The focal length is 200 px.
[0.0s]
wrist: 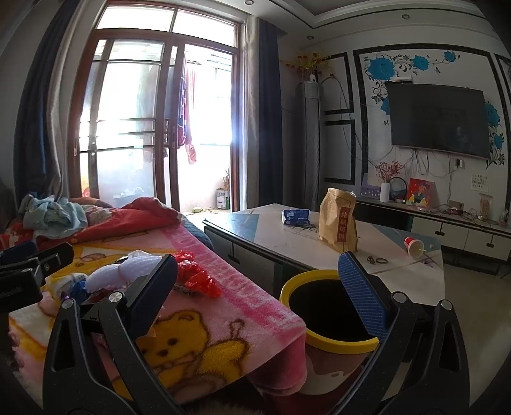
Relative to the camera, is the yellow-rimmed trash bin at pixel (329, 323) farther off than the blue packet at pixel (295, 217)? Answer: No
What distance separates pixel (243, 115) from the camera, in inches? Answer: 74.5
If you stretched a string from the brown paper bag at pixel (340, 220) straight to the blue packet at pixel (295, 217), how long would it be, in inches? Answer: 16.0
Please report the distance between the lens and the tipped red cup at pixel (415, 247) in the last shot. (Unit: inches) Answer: 23.7
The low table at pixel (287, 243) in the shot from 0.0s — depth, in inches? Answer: 34.0
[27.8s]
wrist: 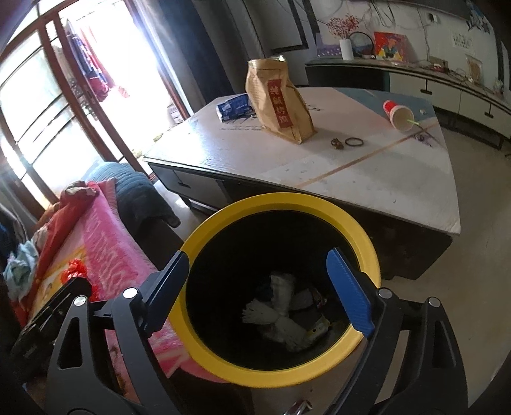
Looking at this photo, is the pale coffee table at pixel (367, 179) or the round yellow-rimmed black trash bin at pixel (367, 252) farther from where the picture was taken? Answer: pale coffee table
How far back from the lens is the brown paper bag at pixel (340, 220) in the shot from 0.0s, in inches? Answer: 28.1
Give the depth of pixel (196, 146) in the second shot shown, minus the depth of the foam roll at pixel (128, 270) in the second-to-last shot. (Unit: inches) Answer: 21.0
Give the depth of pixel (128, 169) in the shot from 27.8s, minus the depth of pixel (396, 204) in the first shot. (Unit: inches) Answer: -26.5
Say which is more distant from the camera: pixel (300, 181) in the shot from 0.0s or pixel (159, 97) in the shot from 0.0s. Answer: pixel (300, 181) in the shot from 0.0s
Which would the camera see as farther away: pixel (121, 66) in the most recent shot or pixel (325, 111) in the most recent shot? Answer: pixel (121, 66) in the most recent shot
